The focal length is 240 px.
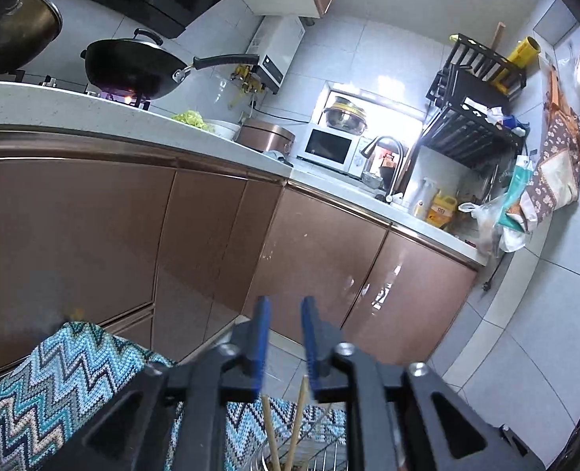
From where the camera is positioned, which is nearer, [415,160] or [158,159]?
[158,159]

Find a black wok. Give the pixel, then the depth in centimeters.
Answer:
[130, 72], 36.7 centimeters

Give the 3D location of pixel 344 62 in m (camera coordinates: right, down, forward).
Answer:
(0.370, -1.173, 1.305)

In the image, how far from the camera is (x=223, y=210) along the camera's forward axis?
2.025 feet

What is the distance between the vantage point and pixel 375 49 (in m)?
1.221

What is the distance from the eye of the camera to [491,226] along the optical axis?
0.643 meters

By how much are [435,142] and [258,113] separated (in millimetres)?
1141

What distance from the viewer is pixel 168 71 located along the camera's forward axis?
425 millimetres

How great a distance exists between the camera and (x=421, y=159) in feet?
4.127

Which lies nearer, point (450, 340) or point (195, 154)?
point (195, 154)

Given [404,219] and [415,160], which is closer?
[404,219]

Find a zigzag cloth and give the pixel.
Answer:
(64, 376)

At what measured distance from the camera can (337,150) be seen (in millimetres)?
1370

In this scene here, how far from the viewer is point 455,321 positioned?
0.796m

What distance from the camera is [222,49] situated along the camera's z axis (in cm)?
93.7

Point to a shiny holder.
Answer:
(258, 467)

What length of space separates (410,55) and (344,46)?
0.460 metres

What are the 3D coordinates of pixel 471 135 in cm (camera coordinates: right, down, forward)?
(82.2, -45.4, 79.9)

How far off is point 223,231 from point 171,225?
0.744ft

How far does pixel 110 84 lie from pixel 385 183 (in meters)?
1.353
